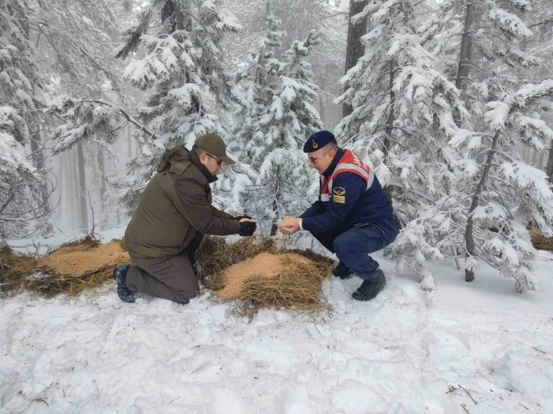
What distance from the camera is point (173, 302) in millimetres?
3213

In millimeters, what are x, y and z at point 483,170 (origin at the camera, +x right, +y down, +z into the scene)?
(2627, -469, 3764)

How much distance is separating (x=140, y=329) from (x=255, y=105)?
589 cm

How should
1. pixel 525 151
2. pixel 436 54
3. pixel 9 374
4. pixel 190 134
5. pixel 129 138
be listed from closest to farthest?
pixel 9 374
pixel 190 134
pixel 436 54
pixel 525 151
pixel 129 138

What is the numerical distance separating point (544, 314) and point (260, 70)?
6900 millimetres

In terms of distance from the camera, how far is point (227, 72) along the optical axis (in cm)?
596

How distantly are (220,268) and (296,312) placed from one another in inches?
50.8

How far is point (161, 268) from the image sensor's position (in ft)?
10.5

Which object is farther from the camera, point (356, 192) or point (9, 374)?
point (356, 192)

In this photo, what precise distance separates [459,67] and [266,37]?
4184 mm

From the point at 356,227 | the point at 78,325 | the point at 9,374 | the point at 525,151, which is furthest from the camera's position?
the point at 525,151

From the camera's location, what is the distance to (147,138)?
5.56 m

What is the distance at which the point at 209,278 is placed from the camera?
142 inches

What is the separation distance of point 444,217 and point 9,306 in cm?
502

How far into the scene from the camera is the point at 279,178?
705 cm

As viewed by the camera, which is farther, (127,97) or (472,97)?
(127,97)

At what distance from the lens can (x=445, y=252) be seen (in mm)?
4879

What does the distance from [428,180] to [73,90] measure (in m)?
16.7

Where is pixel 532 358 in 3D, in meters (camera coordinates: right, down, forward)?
(2.07, 1.23, 2.40)

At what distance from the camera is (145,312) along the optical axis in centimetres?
305

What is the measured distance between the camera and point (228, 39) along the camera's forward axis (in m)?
15.5

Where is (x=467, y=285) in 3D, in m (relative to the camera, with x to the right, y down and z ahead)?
(2.41, 0.99, 3.74)

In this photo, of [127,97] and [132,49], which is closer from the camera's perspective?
[132,49]
